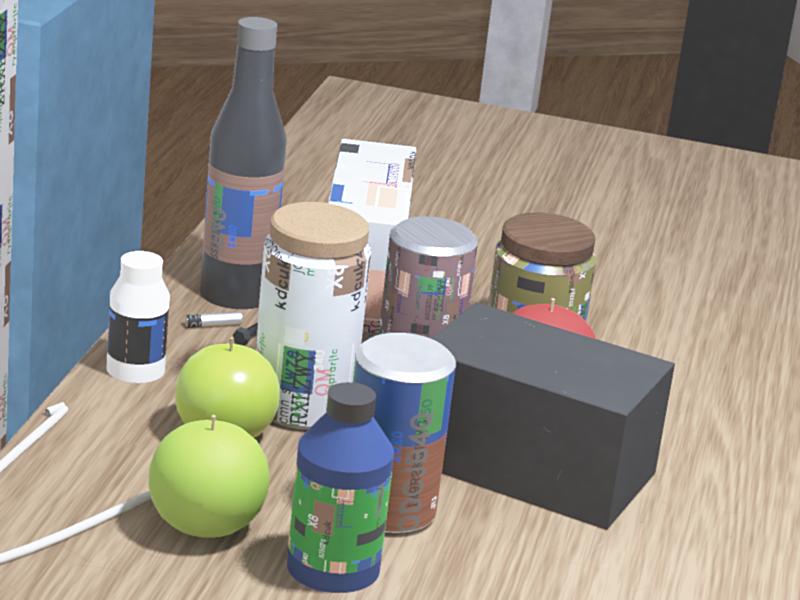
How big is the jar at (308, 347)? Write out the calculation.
True span ≈ 16.3 cm
Edge pixels: (302, 428), (321, 202)
Span in the image = √((321 - 302)² + (428 - 202)²) = 227 px
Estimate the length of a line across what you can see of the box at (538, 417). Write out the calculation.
True span ≈ 12.9 cm
Edge pixels: (514, 498), (566, 330)
Span in the image = √((566 - 514)² + (498 - 330)²) = 176 px
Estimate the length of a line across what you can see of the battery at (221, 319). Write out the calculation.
True span ≈ 4.6 cm
Edge pixels: (185, 321), (242, 318)
Span in the image = √((242 - 185)² + (321 - 318)²) = 57 px
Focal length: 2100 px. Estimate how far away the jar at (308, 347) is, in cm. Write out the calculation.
Distance from the camera = focal length · true span / span in the image = 2100 · 16.3 / 227 = 150.8 cm
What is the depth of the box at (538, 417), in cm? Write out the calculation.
Distance from the camera = focal length · true span / span in the image = 2100 · 12.9 / 176 = 153.9 cm
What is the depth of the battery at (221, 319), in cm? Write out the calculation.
Distance from the camera = focal length · true span / span in the image = 2100 · 4.6 / 57 = 169.5 cm
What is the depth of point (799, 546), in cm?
144.4
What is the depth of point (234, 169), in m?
1.64
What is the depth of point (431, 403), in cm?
136.2
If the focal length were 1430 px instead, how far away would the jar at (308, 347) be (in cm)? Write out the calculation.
Distance from the camera = focal length · true span / span in the image = 1430 · 16.3 / 227 = 102.7 cm
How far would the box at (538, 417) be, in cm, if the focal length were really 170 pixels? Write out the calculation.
Distance from the camera = focal length · true span / span in the image = 170 · 12.9 / 176 = 12.5 cm
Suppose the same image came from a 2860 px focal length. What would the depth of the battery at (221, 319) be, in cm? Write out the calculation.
Distance from the camera = focal length · true span / span in the image = 2860 · 4.6 / 57 = 230.8 cm
